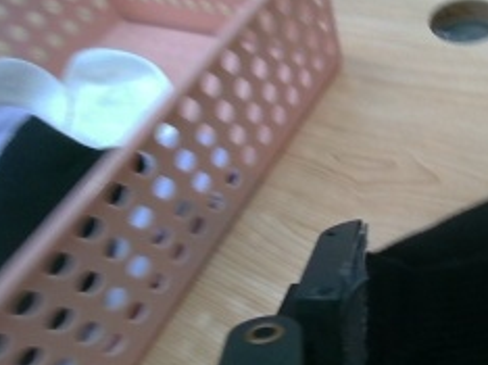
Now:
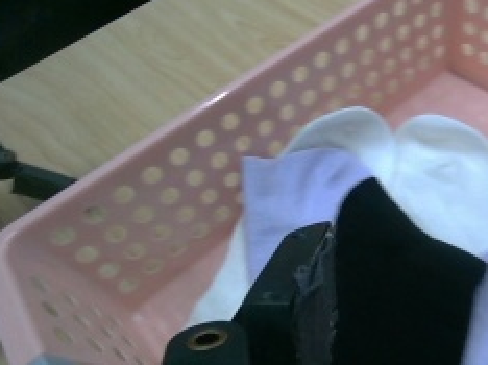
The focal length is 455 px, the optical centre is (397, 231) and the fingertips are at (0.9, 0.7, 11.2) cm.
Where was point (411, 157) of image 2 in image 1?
[85, 97]
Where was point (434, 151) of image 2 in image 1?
[106, 85]
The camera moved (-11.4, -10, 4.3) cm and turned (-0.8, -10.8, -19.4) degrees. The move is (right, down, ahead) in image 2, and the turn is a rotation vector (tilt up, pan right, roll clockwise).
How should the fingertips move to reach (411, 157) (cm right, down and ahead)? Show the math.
Same point in image 1: (85, 97)
Lens distortion: small
With the camera's turn undone = (85, 97) rotated by (0.8, 10.8, 19.4) degrees = (251, 28)
Shift in x = 251 - 411 = -160 px
Pixels from centre = 251 - 397 = -146 px
Depth = (focal length * move right - pixels from centre * move ahead) / shift = (455 * (-11.4) - (-146) * 4.3) / (-160) = (-5187 - (-627.8)) / (-160) = -4559.2 / (-160) = 28.5 cm
Right of the camera = (x - centre x) * depth / focal length = (411 - 397) * 28.5 / 455 = 0.9 cm
Down from the camera = (y - centre y) * depth / focal length = (157 - 231) * 28.5 / 455 = -4.6 cm
Offset = (right, down, depth) - fingertips = (0.9, -4.6, 28.5) - (0.9, 0.7, 11.2) = (0.0, -5.3, 17.3) cm
Is that point where the fingertips would close? no
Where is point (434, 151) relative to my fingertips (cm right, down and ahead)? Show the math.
Same point in image 1: (106, 85)
Lens distortion: small
With the camera's turn undone = (106, 85) rotated by (0.8, 10.8, 19.4) degrees = (271, 22)
Shift in x = 271 - 434 = -163 px
Pixels from centre = 271 - 397 = -126 px
Depth = (focal length * move right - pixels from centre * move ahead) / shift = (455 * (-11.4) - (-126) * 4.3) / (-163) = (-5187 - (-541.8)) / (-163) = -4645.2 / (-163) = 28.5 cm
Right of the camera = (x - centre x) * depth / focal length = (434 - 397) * 28.5 / 455 = 2.3 cm
Down from the camera = (y - centre y) * depth / focal length = (151 - 231) * 28.5 / 455 = -5.0 cm
Offset = (right, down, depth) - fingertips = (2.3, -5.0, 28.5) - (0.9, 0.7, 11.2) = (1.4, -5.7, 17.3) cm
Is that point where the fingertips would close? no
